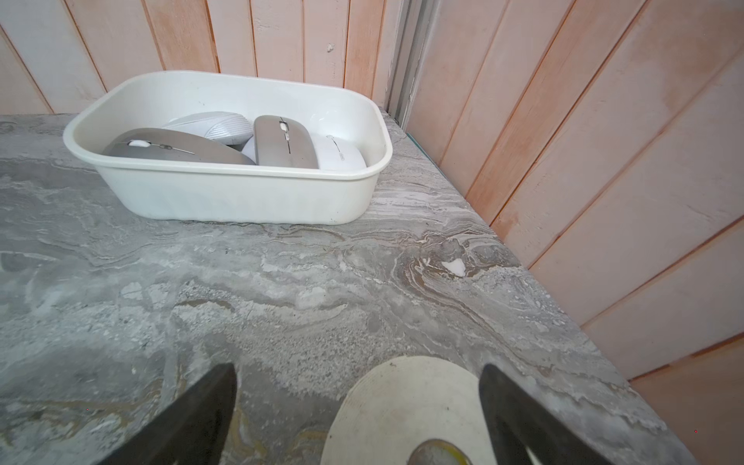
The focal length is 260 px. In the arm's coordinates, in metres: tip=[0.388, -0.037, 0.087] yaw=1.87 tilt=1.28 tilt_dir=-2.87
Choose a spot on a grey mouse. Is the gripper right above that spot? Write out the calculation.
Grey mouse: pixel (145, 142)
Spot straight below the gripper: (346, 425)
Error right in the image ≈ -0.166 m
Error up in the image ≈ 0.153 m
Image right, in the arm's axes = (cos(yaw), sin(yaw)) = (cos(1.87), sin(1.87)) = (-0.295, 0.956)
Image up, in the arm's axes = (-sin(yaw), cos(yaw)) = (-0.956, -0.295)
Move = error right * image right + error up * image up = -0.166 * (-0.295, 0.956) + 0.153 * (-0.956, -0.295) = (-0.097, -0.204) m
New position = tip + move = (0.388, -0.037) + (-0.097, -0.204) = (0.291, -0.241) m
Distance to move = sqrt((-0.097)^2 + (-0.204)^2) = 0.226 m
Lined up (within 0.02 m)? 0.226 >= 0.02, so no
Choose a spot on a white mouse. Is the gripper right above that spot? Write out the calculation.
White mouse: pixel (223, 126)
Spot straight below the gripper: (346, 425)
Error right in the image ≈ -0.139 m
Error up in the image ≈ 0.226 m
Image right, in the arm's axes = (cos(yaw), sin(yaw)) = (cos(1.87), sin(1.87)) = (-0.295, 0.956)
Image up, in the arm's axes = (-sin(yaw), cos(yaw)) = (-0.956, -0.295)
Move = error right * image right + error up * image up = -0.139 * (-0.295, 0.956) + 0.226 * (-0.956, -0.295) = (-0.175, -0.200) m
New position = tip + move = (0.388, -0.037) + (-0.175, -0.200) = (0.213, -0.237) m
Distance to move = sqrt((-0.175)^2 + (-0.200)^2) = 0.266 m
Lined up (within 0.02 m)? 0.266 >= 0.02, so no
